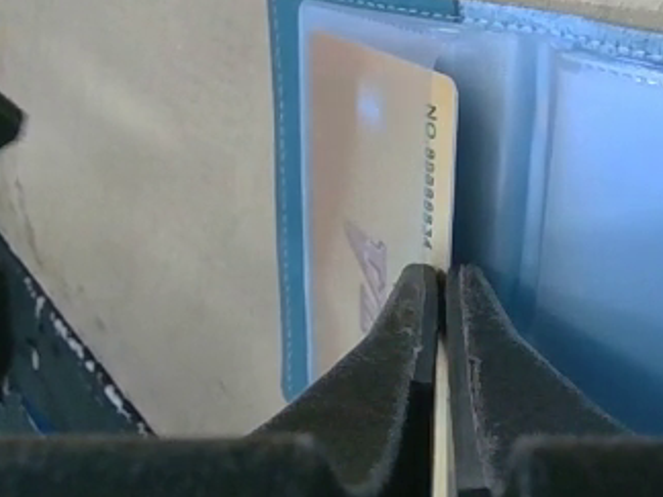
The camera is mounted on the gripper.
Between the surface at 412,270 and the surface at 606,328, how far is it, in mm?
31 mm
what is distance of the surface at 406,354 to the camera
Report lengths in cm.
10.1 cm
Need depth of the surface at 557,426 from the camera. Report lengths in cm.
7.9 cm
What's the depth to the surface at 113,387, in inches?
13.3 in
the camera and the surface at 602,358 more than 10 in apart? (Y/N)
N
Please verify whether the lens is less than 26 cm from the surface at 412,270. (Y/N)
Y
